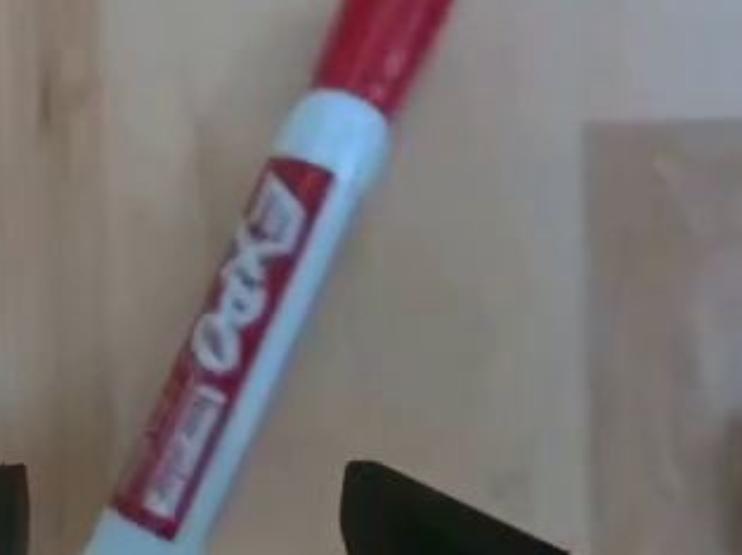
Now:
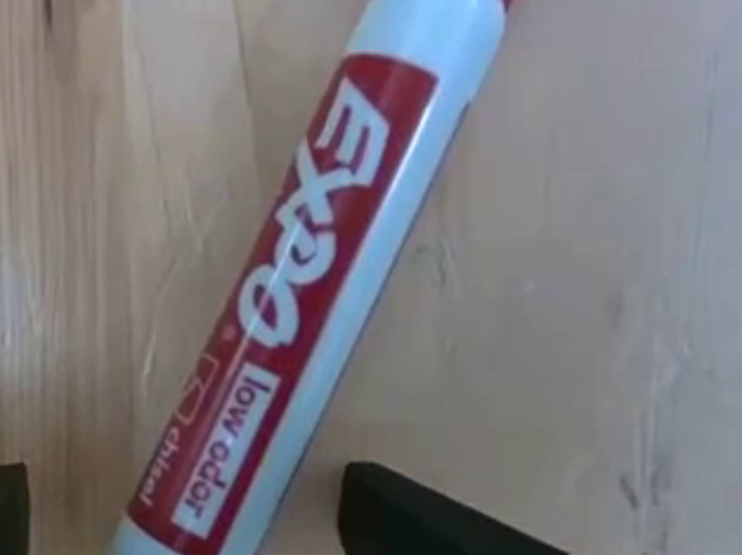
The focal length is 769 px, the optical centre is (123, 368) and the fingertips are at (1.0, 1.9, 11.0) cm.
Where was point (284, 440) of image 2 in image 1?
[229, 442]
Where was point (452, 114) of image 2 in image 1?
[350, 203]
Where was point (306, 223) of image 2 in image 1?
[243, 280]
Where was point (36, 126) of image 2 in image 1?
[35, 201]
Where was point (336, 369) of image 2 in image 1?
[264, 385]
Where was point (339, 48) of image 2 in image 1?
[266, 147]
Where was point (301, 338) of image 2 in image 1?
[240, 366]
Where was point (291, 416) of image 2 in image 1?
[234, 425]
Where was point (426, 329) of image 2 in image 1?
[336, 360]
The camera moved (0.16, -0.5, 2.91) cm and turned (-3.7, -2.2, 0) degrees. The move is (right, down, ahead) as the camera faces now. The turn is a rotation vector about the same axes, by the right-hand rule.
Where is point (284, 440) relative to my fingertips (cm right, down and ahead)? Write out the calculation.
In image 1: (229, 442)
Lens distortion: small
Corrected for the turn = (229, 442) rotated by (3.7, 2.2, 0) degrees = (259, 392)
Shift in y = 392 − 440 = -48 px
Pixels from centre = 392 − 368 = 24 px
Depth = (focal length × move down − pixels from centre × move ahead) / shift = (769 × (-0.5) − 24 × 2.91) / (-48) = (-384.5 − 69.84) / (-48) = -454.34 / (-48) = 9.5 cm
Right of the camera = (x − centre x) × depth / focal length = (284 − 123) × 9.5 / 769 = 2.0 cm
Down from the camera = (y − centre y) × depth / focal length = (440 − 368) × 9.5 / 769 = 0.9 cm
From the fingertips = (right, down, depth) − fingertips = (2.0, 0.9, 9.5) − (1.0, 1.9, 11.0) = (1.0, -1.0, -1.5) cm
Would closing now pinch that exact spot? maybe
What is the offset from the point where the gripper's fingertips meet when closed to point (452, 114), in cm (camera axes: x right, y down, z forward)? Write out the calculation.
In image 1: (350, 203)
Lens distortion: small
Corrected for the turn = (350, 203) rotated by (3.7, 2.2, 0) degrees = (387, 148)
Shift in x = 387 − 452 = -65 px
Pixels from centre = 387 − 123 = 264 px
Depth = (focal length × move right − pixels from centre × move ahead) / shift = (769 × 0.16 − 264 × 2.91) / (-65) = (123.04 − 768.24) / (-65) = -645.2 / (-65) = 9.9 cm
Right of the camera = (x − centre x) × depth / focal length = (452 − 123) × 9.9 / 769 = 4.2 cm
Down from the camera = (y − centre y) × depth / focal length = (114 − 368) × 9.9 / 769 = -3.3 cm
From the fingertips = (right, down, depth) − fingertips = (4.2, -3.3, 9.9) − (1.0, 1.9, 11.0) = (3.2, -5.2, -1.1) cm
Would closing now pinch that exact spot? no
